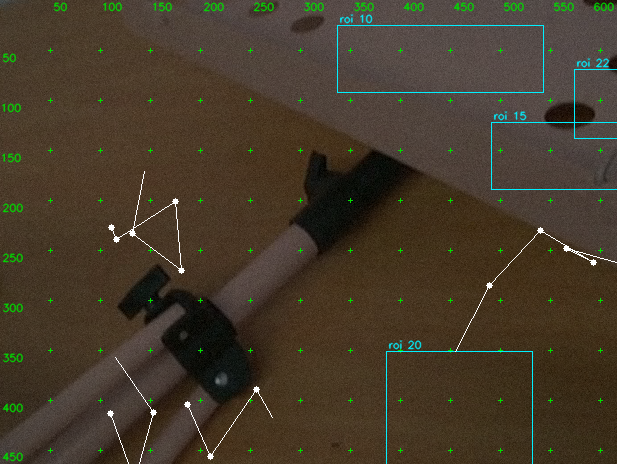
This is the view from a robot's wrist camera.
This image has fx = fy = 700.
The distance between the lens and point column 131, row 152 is 0.503 metres.
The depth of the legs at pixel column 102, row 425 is 0.310 metres.
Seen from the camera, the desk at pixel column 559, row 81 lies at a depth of 0.306 metres.
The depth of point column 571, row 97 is 0.296 metres.
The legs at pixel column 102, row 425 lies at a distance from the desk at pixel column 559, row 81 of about 0.251 metres.
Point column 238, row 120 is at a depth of 0.478 metres.
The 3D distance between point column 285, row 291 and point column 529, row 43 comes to 0.167 metres.
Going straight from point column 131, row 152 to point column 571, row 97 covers 0.313 metres.
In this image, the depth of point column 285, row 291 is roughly 0.368 metres.
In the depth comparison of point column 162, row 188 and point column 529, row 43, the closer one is point column 529, row 43.
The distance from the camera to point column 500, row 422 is 0.283 metres.
